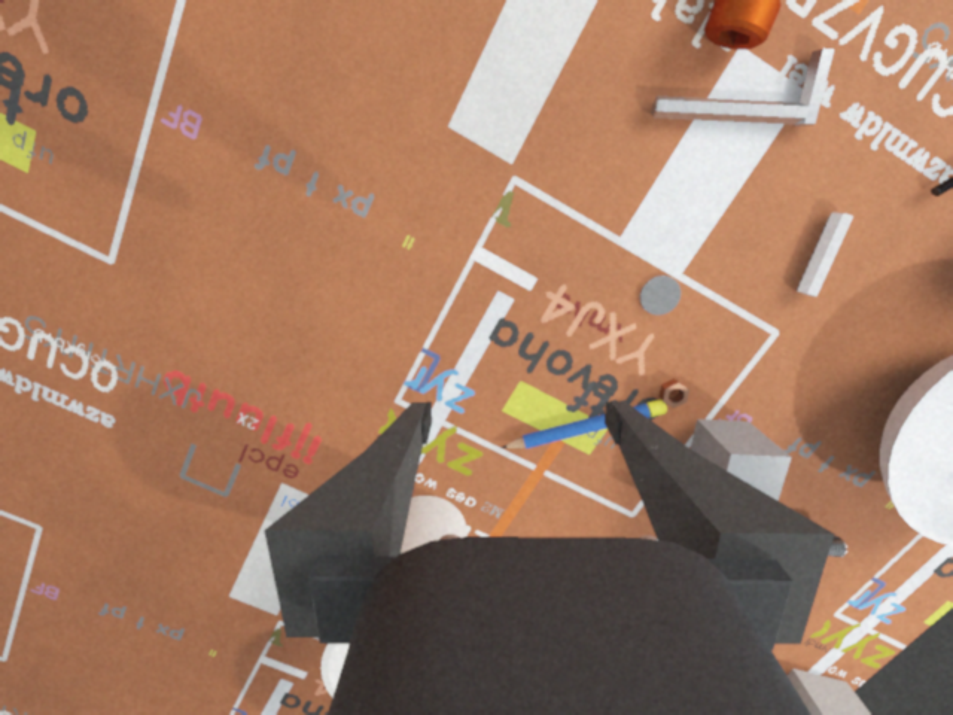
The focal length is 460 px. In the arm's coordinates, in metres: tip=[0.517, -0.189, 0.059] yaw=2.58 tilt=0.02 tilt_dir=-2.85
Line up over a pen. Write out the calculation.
Pen: at (578, 428)
Going straight down, the gripper lands at: (506, 341)
Error right in the picture ≈ 0.040 m
Error up in the picture ≈ -0.047 m
Picture right, in the arm's axes = (cos(yaw), sin(yaw)) = (cos(2.58), sin(2.58)) = (-0.846, 0.533)
Picture up, in the arm's axes = (-sin(yaw), cos(yaw)) = (-0.533, -0.846)
Move = error right × picture right + error up × picture up = 0.040 × (-0.846, 0.533) + (-0.047) × (-0.533, -0.846) = (-0.009, 0.061) m
Target = tip + move = (0.517, -0.189) + (-0.009, 0.061) = (0.508, -0.128) m
Length of the move = √((-0.009)² + 0.061²) = 0.062 m
Lined up already (within 0.02 m)? 0.062 ≥ 0.02, so no
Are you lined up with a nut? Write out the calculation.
Nut: at (678, 398)
Going straight down, the gripper lands at: (506, 341)
Error right in the picture ≈ 0.094 m
Error up in the picture ≈ -0.032 m
Picture right, in the arm's axes = (cos(yaw), sin(yaw)) = (cos(2.58), sin(2.58)) = (-0.846, 0.533)
Picture up, in the arm's axes = (-sin(yaw), cos(yaw)) = (-0.533, -0.846)
Move = error right × picture right + error up × picture up = 0.094 × (-0.846, 0.533) + (-0.032) × (-0.533, -0.846) = (-0.062, 0.077) m
Target = tip + move = (0.517, -0.189) + (-0.062, 0.077) = (0.455, -0.112) m
Length of the move = √((-0.062)² + 0.077²) = 0.099 m
Lined up (within 0.02 m)? 0.099 ≥ 0.02, so no
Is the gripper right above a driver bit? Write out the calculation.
Driver bit: at (824, 253)
Going straight down, the gripper lands at: (506, 341)
Error right in the picture ≈ 0.151 m
Error up in the picture ≈ 0.045 m
Picture right, in the arm's axes = (cos(yaw), sin(yaw)) = (cos(2.58), sin(2.58)) = (-0.846, 0.533)
Picture up, in the arm's axes = (-sin(yaw), cos(yaw)) = (-0.533, -0.846)
Move = error right × picture right + error up × picture up = 0.151 × (-0.846, 0.533) + 0.045 × (-0.533, -0.846) = (-0.152, 0.042) m
Target = tip + move = (0.517, -0.189) + (-0.152, 0.042) = (0.365, -0.147) m
Length of the move = √((-0.152)² + 0.042²) = 0.158 m
Lined up (within 0.02 m)? 0.158 ≥ 0.02, so no
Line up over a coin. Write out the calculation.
Coin: at (660, 295)
Going straight down, the gripper lands at: (506, 341)
Error right in the picture ≈ 0.078 m
Error up in the picture ≈ 0.025 m
Picture right, in the arm's axes = (cos(yaw), sin(yaw)) = (cos(2.58), sin(2.58)) = (-0.846, 0.533)
Picture up, in the arm's axes = (-sin(yaw), cos(yaw)) = (-0.533, -0.846)
Move = error right × picture right + error up × picture up = 0.078 × (-0.846, 0.533) + 0.025 × (-0.533, -0.846) = (-0.079, 0.020) m
Target = tip + move = (0.517, -0.189) + (-0.079, 0.020) = (0.438, -0.169) m
Length of the move = √((-0.079)² + 0.020²) = 0.081 m
Lined up already (within 0.02 m)? 0.081 ≥ 0.02, so no
